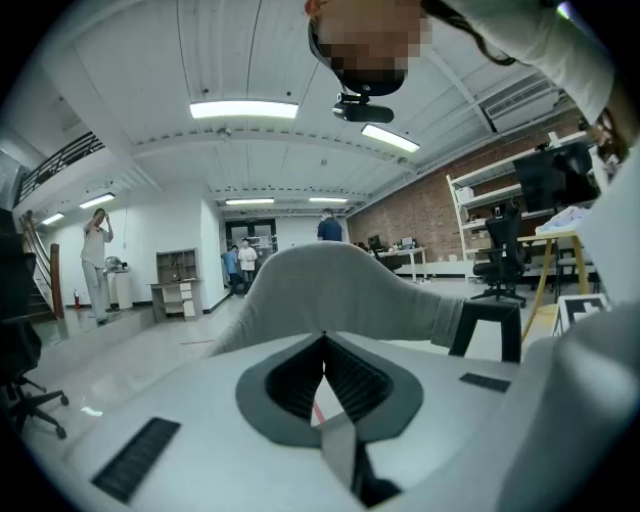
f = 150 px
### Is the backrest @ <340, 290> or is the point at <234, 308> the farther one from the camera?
The more distant is the point at <234, 308>.

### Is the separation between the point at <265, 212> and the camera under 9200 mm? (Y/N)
Y

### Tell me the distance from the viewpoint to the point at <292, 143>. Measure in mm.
Its depth is about 2053 mm.

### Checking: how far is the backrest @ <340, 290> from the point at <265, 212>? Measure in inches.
Around 182.8 in, point to point.

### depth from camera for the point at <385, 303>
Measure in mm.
332 mm, roughly.

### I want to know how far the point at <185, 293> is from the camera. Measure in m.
About 2.021 m.

